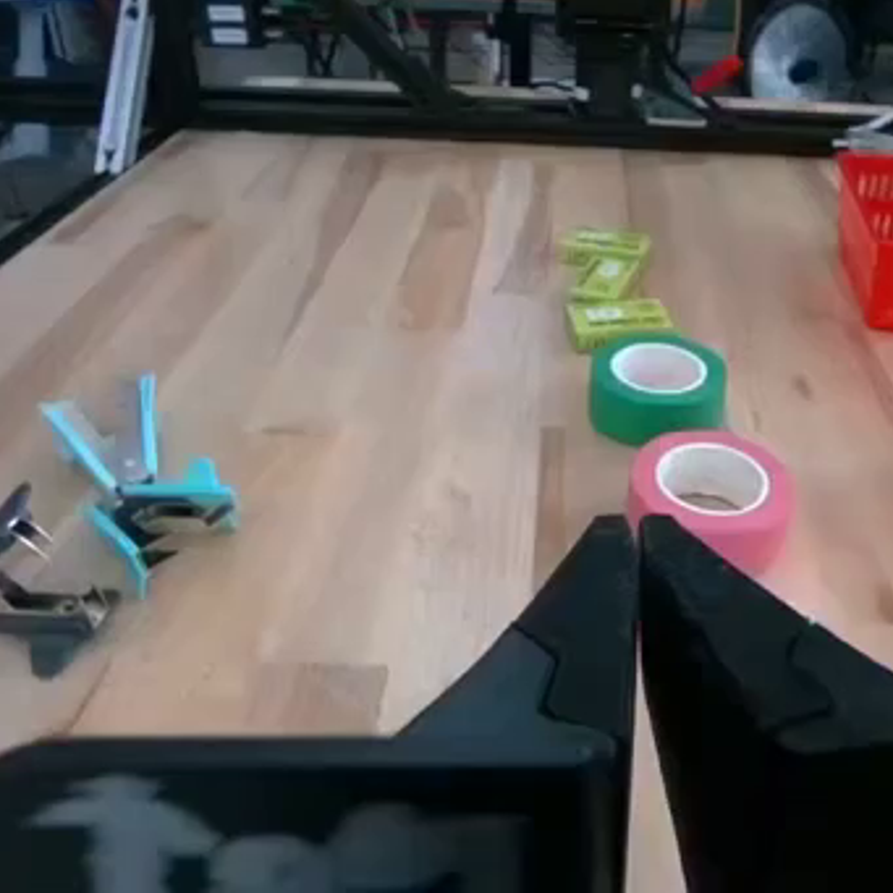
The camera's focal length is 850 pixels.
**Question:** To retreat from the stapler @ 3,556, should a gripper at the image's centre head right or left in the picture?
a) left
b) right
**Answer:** b)

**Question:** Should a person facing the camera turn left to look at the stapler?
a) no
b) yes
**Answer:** a)

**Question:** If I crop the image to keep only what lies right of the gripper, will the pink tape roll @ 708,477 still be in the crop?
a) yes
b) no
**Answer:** a)

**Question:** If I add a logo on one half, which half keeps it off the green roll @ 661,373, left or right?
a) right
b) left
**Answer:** b)

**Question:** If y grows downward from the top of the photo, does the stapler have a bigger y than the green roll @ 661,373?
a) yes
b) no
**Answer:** a)

